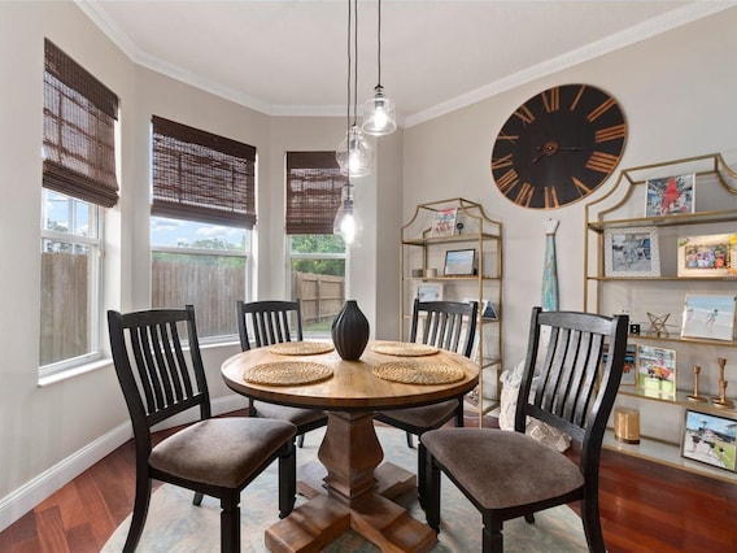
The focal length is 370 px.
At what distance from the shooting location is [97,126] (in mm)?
2311

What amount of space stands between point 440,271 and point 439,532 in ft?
7.22

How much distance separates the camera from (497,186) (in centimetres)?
317

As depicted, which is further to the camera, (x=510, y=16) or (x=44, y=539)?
(x=510, y=16)

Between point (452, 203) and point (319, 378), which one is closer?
point (319, 378)

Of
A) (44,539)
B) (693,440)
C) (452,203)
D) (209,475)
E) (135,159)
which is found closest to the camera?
(209,475)

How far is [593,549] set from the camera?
4.21 ft

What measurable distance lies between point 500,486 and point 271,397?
795 mm

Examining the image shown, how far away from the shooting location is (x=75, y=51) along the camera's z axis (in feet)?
6.88

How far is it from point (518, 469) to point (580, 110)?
101 inches

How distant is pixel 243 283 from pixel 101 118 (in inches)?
62.5

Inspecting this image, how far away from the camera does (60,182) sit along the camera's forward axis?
6.62 ft

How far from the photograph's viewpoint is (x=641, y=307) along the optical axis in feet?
8.20

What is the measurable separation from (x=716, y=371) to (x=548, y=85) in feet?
7.26

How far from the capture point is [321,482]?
76.4 inches

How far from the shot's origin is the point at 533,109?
298cm

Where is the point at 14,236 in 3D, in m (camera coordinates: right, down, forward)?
(-1.69, -0.19, 1.72)

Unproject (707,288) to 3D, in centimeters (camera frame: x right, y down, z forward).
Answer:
(198, 7, 227)

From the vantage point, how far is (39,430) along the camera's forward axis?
1.86 meters

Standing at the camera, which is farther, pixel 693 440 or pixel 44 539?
pixel 693 440

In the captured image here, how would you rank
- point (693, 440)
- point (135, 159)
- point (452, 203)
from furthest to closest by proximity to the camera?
point (452, 203), point (135, 159), point (693, 440)

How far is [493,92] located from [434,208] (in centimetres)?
107

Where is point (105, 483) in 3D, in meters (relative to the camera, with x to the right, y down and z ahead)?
(-1.46, 1.15, 2.02)
